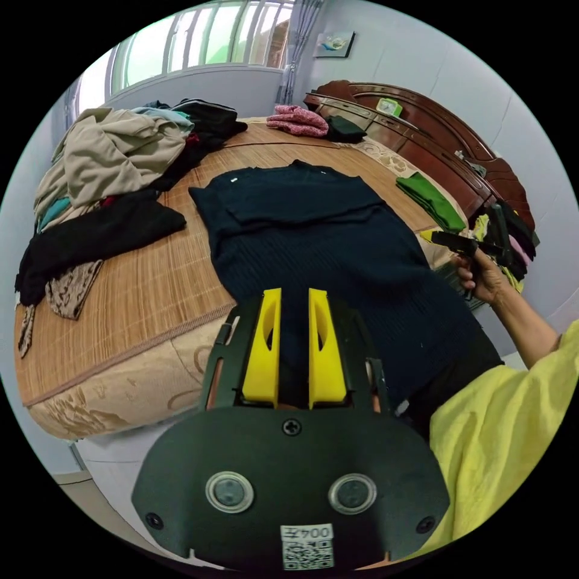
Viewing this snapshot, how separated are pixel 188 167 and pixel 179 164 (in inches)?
1.55

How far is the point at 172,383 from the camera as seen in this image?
7.27 inches

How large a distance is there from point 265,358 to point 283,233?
252 millimetres

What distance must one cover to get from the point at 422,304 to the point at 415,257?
129mm

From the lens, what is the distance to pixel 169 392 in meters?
0.186

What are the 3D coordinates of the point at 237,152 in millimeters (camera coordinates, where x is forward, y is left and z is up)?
(478, 198, 525)

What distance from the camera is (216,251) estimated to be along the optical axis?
251 mm

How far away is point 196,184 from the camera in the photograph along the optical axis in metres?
0.355

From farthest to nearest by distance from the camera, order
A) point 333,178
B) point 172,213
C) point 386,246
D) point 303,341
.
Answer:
point 333,178
point 386,246
point 172,213
point 303,341

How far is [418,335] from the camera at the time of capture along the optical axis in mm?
239

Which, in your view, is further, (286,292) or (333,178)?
(333,178)

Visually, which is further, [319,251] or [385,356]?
[319,251]

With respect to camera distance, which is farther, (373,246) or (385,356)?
(373,246)

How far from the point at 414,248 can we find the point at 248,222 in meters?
0.375

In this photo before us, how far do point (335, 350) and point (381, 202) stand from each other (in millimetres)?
494

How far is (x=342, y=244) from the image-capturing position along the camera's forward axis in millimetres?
301

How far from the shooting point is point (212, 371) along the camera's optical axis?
0.222 ft

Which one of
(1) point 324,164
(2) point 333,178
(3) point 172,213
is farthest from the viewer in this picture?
(1) point 324,164

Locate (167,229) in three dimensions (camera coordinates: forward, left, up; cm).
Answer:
(25.3, 23.0, 12.3)

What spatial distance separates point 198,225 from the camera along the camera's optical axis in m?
0.284

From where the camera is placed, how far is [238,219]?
277 mm

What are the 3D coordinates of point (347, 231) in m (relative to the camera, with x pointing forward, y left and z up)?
(0.322, -0.114, 0.129)

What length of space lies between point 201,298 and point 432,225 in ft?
2.428
